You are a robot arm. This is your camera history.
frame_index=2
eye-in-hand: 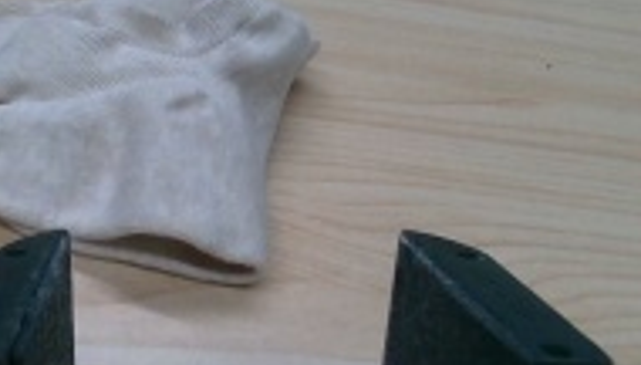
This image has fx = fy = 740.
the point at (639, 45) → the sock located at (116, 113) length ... 7.6 inches
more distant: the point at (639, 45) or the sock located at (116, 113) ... The point at (639, 45)
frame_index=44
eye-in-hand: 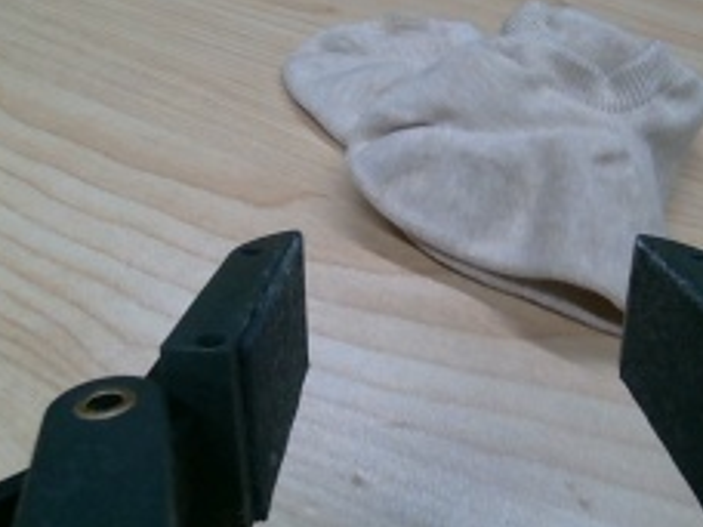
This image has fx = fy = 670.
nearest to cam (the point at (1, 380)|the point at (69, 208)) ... The point at (1, 380)
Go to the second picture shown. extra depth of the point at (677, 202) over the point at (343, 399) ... 1.9 inches
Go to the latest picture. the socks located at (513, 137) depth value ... 6.8 inches
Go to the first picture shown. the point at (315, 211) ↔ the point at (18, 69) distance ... 3.4 inches
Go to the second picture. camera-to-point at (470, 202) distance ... 6.8 inches
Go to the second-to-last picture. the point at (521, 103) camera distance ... 9.9 inches
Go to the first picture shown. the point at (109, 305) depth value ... 6.5 inches
